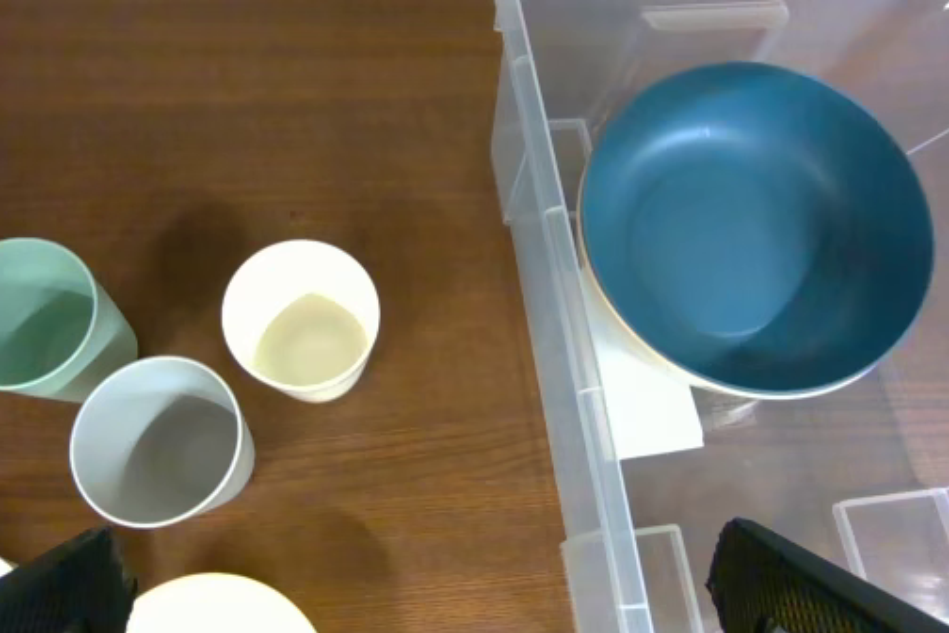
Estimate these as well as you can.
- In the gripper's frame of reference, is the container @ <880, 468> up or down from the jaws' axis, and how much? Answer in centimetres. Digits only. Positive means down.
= 16.8
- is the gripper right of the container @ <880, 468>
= No
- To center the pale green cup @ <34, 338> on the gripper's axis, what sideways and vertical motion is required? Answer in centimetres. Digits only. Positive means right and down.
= [-22.8, 8.1]
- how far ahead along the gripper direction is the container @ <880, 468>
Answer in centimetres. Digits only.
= 23.8
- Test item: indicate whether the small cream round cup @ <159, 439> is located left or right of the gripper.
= left
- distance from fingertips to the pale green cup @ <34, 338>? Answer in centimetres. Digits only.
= 34.4
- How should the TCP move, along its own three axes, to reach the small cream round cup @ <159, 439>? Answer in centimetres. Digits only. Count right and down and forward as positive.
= [-15.2, 13.0, 21.3]
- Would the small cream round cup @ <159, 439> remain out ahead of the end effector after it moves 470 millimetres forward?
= No
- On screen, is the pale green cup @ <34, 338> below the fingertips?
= No
